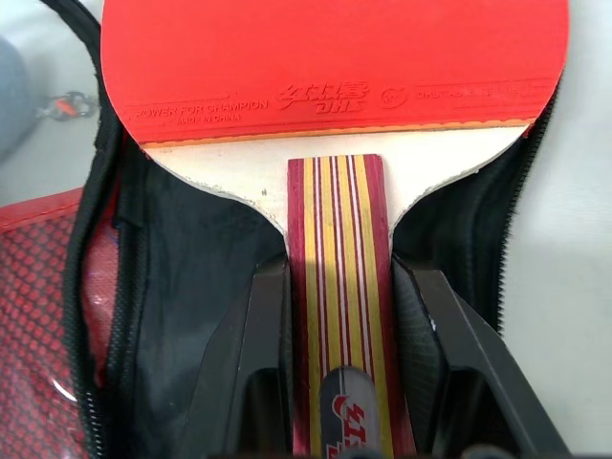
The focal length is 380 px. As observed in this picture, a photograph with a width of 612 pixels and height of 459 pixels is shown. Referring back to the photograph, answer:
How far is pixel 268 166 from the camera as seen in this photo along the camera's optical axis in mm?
104

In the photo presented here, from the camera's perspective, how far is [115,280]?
135 millimetres

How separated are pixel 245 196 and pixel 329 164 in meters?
0.024

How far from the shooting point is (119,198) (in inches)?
5.69

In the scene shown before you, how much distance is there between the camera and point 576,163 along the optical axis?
0.117m

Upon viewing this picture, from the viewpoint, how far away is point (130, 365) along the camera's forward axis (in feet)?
0.426

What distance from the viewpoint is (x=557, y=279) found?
0.108 m

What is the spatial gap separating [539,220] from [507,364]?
71 mm

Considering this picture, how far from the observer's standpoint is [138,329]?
13.3 cm

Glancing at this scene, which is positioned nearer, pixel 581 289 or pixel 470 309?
pixel 470 309

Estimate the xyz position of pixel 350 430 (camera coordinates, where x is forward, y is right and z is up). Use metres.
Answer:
(0.070, 0.009, -0.037)

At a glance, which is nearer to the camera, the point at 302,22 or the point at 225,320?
the point at 225,320

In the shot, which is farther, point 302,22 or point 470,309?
point 302,22

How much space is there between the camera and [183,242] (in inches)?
5.47

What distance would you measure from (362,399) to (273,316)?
0.081 feet

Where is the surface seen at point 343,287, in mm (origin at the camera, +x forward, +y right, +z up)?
(82, 9, -13)

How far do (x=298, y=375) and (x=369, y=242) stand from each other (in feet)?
0.107

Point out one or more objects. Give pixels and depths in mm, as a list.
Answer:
- striped wooden handle (335,249): 86 mm
